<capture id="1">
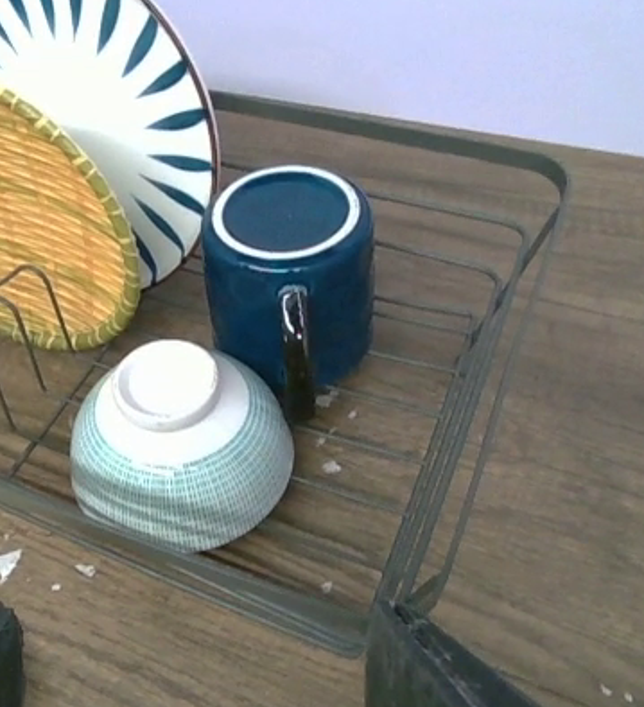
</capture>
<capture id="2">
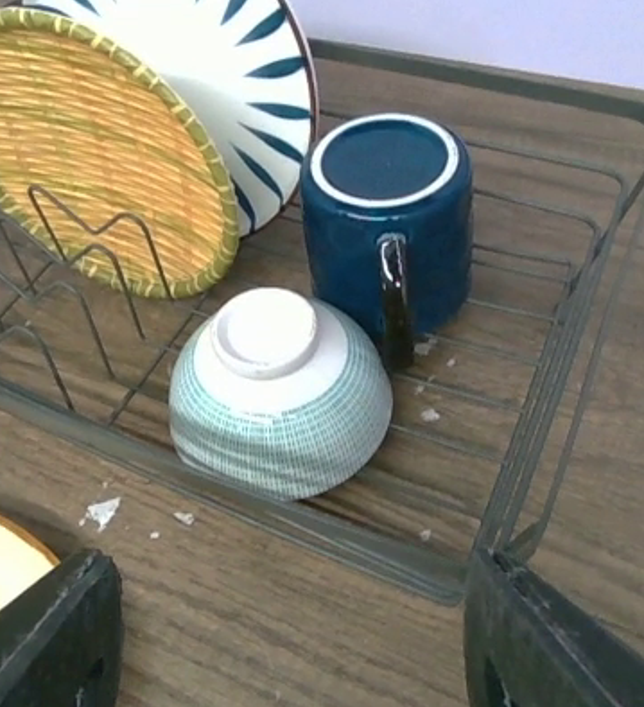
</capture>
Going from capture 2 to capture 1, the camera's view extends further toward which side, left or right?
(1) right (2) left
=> 1
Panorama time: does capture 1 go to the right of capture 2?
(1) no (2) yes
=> 2
